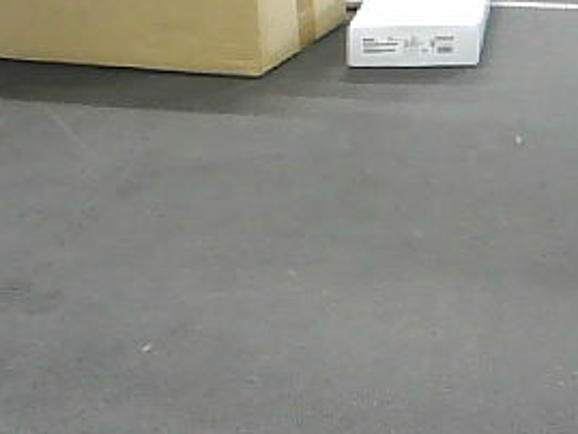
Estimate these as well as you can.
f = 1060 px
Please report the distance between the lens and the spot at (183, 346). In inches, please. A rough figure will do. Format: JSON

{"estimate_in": 25}

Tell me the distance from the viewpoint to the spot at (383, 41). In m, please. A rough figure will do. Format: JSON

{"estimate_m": 1.12}

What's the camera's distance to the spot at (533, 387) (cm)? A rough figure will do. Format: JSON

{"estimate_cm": 56}

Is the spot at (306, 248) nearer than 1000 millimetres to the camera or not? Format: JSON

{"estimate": true}

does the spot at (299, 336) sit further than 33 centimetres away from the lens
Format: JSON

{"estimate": true}

